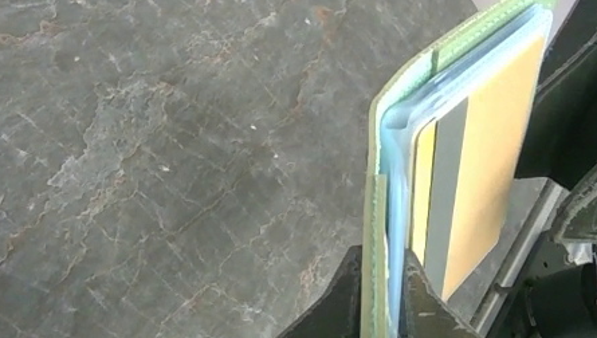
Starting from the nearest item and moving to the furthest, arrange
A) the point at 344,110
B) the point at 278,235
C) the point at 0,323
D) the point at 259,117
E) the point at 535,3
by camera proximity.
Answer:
1. the point at 535,3
2. the point at 0,323
3. the point at 278,235
4. the point at 259,117
5. the point at 344,110

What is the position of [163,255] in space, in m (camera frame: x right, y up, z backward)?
(-0.070, -0.046, -0.321)

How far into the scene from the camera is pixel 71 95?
1.081 ft

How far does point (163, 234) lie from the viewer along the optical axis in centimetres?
32.6

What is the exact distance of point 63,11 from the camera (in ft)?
1.141

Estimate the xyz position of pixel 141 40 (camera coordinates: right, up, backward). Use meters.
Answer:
(-0.092, 0.076, -0.369)

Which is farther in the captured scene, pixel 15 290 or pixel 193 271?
pixel 193 271

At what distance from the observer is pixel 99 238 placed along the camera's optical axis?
30.6 centimetres

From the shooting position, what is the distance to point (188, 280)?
0.323m

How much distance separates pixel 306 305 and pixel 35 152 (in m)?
0.169

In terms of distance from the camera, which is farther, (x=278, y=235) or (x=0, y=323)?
(x=278, y=235)

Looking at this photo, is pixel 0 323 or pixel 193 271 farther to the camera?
pixel 193 271

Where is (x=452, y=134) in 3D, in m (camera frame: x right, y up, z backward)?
(0.039, 0.009, -0.142)

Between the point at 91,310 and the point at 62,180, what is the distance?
0.067 meters

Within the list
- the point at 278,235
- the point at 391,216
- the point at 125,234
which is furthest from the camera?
the point at 278,235

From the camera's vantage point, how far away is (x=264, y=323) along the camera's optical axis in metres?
0.338

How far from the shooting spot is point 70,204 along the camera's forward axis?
1.002 ft

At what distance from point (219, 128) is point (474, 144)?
0.793 ft

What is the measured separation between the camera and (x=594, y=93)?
0.216m

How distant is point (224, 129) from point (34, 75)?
0.107 meters

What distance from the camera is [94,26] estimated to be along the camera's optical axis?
0.355m

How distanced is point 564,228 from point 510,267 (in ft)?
1.193

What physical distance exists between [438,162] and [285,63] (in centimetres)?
30.3
